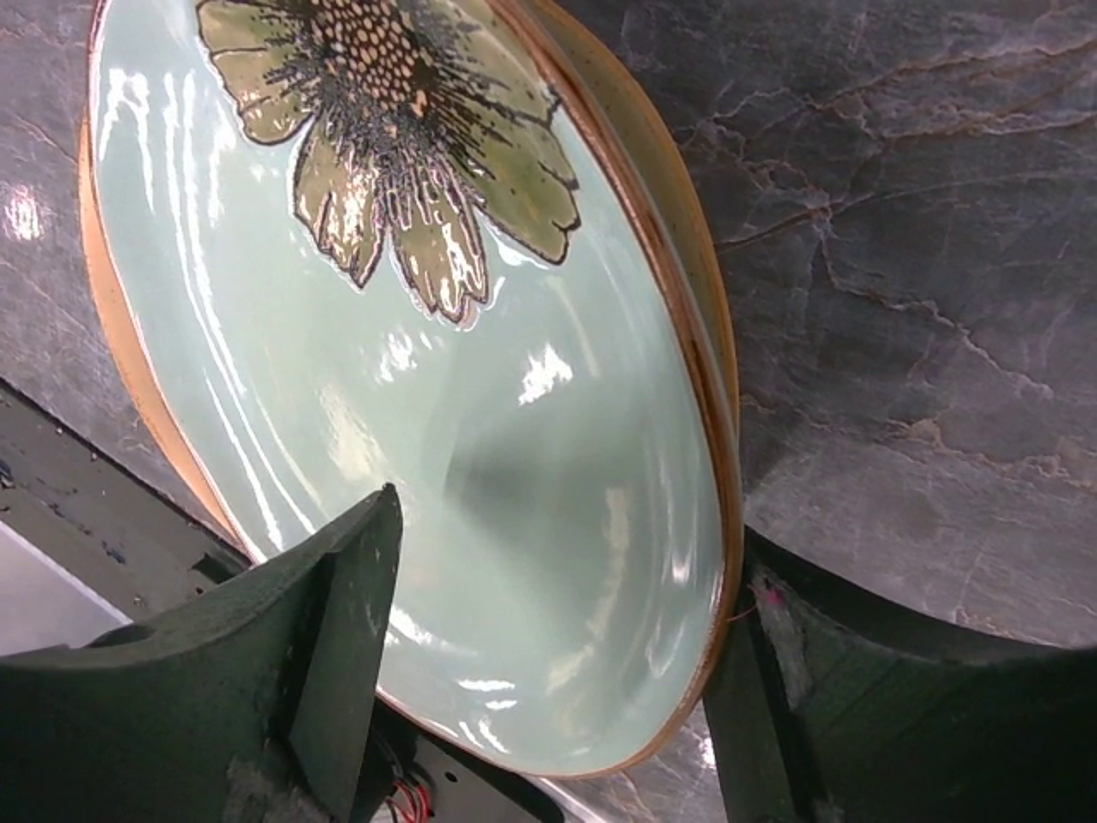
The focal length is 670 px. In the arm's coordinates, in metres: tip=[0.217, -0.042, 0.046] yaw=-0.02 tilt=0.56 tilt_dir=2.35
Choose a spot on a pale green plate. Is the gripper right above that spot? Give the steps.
Pale green plate: pixel (489, 347)
Going straight down, the gripper lands at: (536, 506)
Offset right in the picture ≈ -0.009 m
Offset up in the picture ≈ 0.038 m
Picture right, in the arm's axes = (cos(yaw), sin(yaw)) = (cos(-0.02), sin(-0.02)) = (1.000, -0.020)
Picture up, in the arm's axes = (-sin(yaw), cos(yaw)) = (0.020, 1.000)
Move = offset right × picture right + offset up × picture up = -0.009 × (1.000, -0.020) + 0.038 × (0.020, 1.000) = (-0.008, 0.038) m
Goal = tip + move = (0.217, -0.042) + (-0.008, 0.038) = (0.209, -0.004) m
Length of the move = √((-0.008)² + 0.038²) = 0.039 m
Lined up (within 0.02 m)? 0.039 ≥ 0.02, so no
